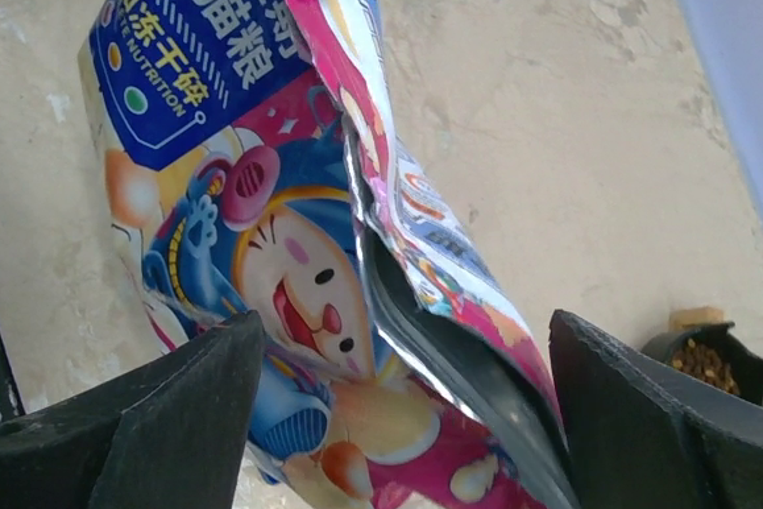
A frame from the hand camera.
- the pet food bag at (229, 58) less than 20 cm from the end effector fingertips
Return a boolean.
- true
